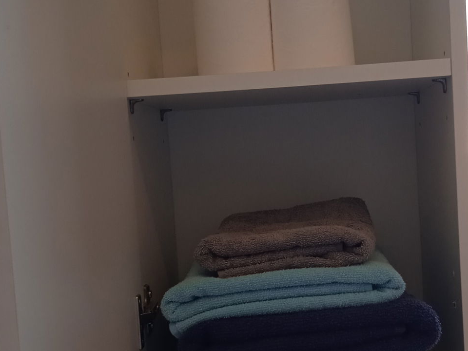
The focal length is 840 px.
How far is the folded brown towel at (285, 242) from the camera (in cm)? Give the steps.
Edge pixels: (196, 250), (373, 227)
Physical span: about 18.7 cm
Apparent span = sqrt((373 - 196)^2 + (250 - 227)^2) = 178 px
Distance = focal length * physical span / apparent span = 840 * 18.7 / 178 = 88.2 cm
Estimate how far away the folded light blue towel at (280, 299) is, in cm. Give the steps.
Edge pixels: (161, 313), (397, 271)
Physical span: about 25.4 cm
Apparent span = sqrt((397 - 161)^2 + (313 - 271)^2) = 240 px
Distance = focal length * physical span / apparent span = 840 * 25.4 / 240 = 88.9 cm
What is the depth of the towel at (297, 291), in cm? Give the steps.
Edge pixels: (160, 311), (396, 269)
Physical span: about 25.3 cm
Apparent span = sqrt((396 - 160)^2 + (311 - 269)^2) = 240 px
Distance = focal length * physical span / apparent span = 840 * 25.3 / 240 = 88.5 cm
